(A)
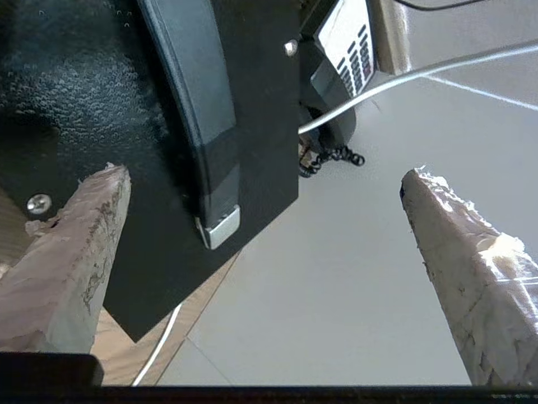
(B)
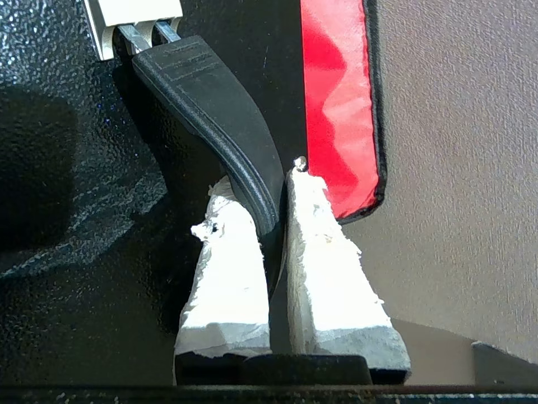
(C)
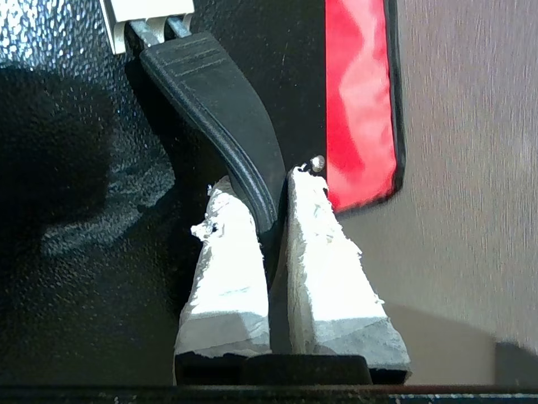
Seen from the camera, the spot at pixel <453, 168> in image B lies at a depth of 32.4 cm.
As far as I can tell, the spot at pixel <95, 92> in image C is 10.9 cm from the camera.
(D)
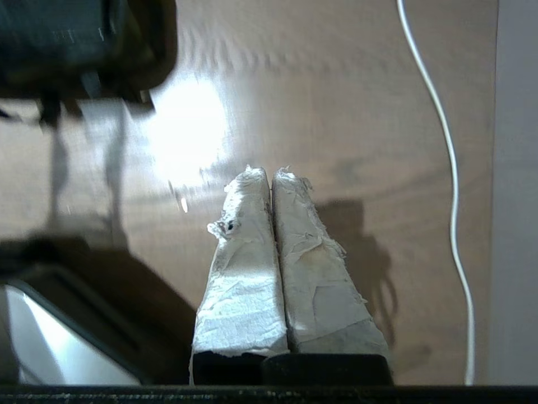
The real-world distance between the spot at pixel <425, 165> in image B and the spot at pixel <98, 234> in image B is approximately 29.9 cm.
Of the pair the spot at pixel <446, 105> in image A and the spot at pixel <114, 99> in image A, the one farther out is the spot at pixel <446, 105> in image A.
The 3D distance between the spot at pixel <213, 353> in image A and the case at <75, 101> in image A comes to 50.9 cm.
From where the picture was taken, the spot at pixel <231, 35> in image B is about 14.3 cm away.
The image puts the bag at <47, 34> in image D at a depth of 38.7 cm.
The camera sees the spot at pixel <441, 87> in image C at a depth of 30.3 cm.
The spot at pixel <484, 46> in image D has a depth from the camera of 56.0 cm.
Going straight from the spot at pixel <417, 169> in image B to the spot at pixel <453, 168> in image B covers 3.2 cm.
